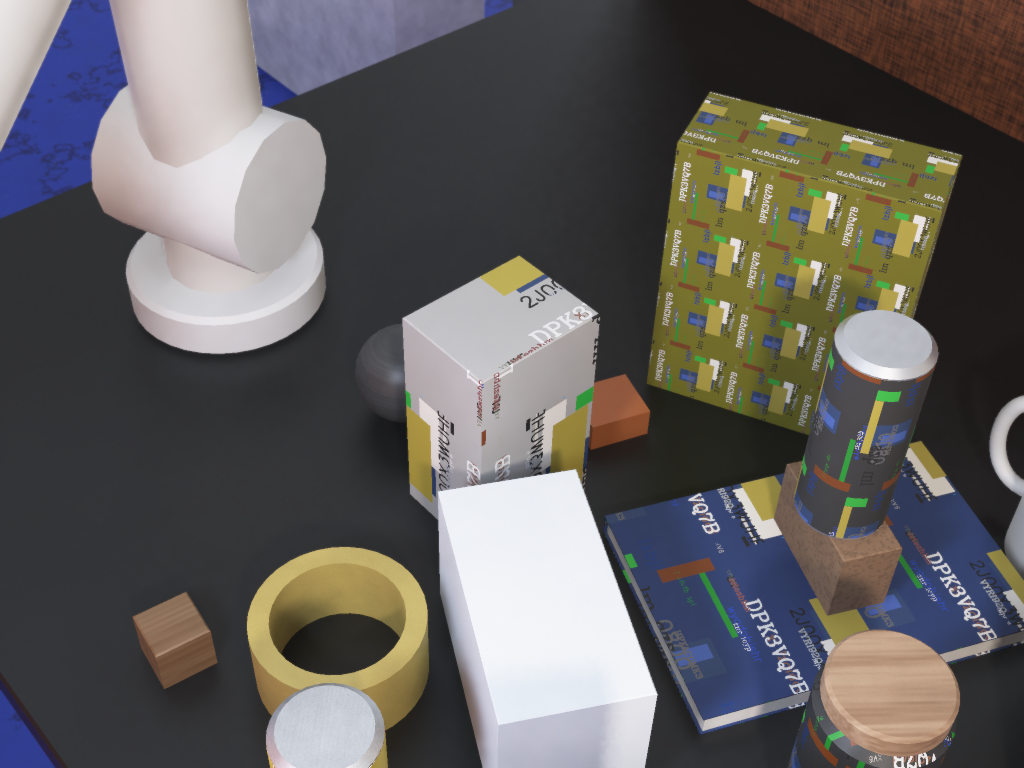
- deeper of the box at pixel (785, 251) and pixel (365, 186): Pixel (365, 186).
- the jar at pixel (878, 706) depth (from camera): 62.4cm.
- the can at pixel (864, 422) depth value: 70.9cm.
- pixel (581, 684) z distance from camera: 67.2cm.
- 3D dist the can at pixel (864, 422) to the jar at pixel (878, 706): 15.4cm.
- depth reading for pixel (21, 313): 100.3cm.
